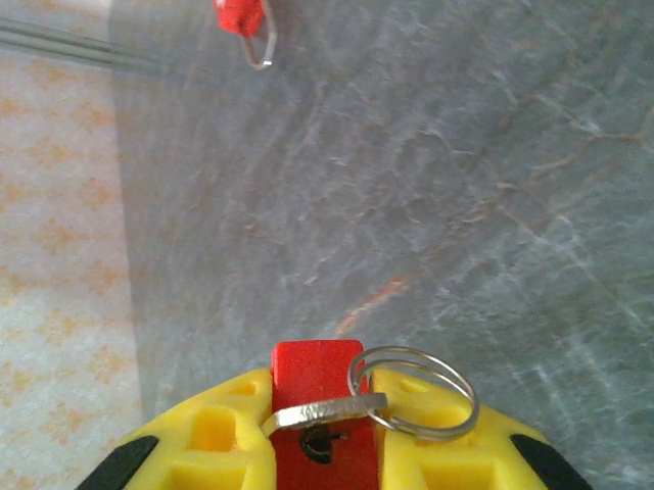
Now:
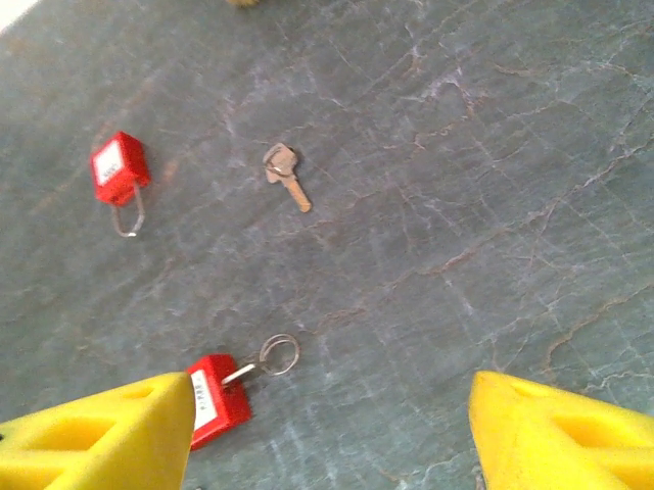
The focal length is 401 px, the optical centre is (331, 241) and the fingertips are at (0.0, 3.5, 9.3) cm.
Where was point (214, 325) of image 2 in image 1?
[399, 167]
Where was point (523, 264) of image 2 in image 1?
out of view
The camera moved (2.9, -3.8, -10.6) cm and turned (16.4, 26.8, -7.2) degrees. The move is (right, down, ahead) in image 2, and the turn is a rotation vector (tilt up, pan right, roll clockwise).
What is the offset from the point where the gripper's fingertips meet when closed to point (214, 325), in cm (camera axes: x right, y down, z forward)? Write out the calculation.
Same point in image 1: (399, 167)
Lens distortion: small
With the camera's turn undone = (399, 167) rotated by (-16.4, -26.8, 7.2) degrees = (208, 281)
Disparity in y = 281 - 325 = -44 px
Pixels from centre = 281 - 241 = 40 px
Depth = (focal length · move down - pixels from centre · move ahead) / disparity = (401 · (-3.8) - 40 · (-10.6)) / (-44) = (-1523.8 - (-424)) / (-44) = -1099.8 / (-44) = 25.0 cm
Right of the camera = (x - centre x) · depth / focal length = (214 - 331) · 25.0 / 401 = -7.3 cm
Down from the camera = (y - centre y) · depth / focal length = (325 - 241) · 25.0 / 401 = 5.2 cm
Offset = (right, down, depth) - fingertips = (-7.3, 5.2, 25.0) - (0.0, 3.5, 9.3) = (-7.3, 1.7, 15.7) cm
Would the fingertips close on that exact spot? no
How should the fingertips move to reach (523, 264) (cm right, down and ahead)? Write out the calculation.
Same point in image 1: out of view, so can't triangulate
Depth by eye ≈ 17.8 cm
Right of the camera = (x - centre x) · depth / focal length = (523 - 331) · 17.8 / 401 = 8.5 cm
Down from the camera = (y - centre y) · depth / focal length = (264 - 241) · 17.8 / 401 = 1.0 cm
Offset = (right, down, depth) - fingertips = (8.5, 1.0, 17.8) - (0.0, 3.5, 9.3) = (8.5, -2.5, 8.5) cm
Would the fingertips close on that exact spot? no
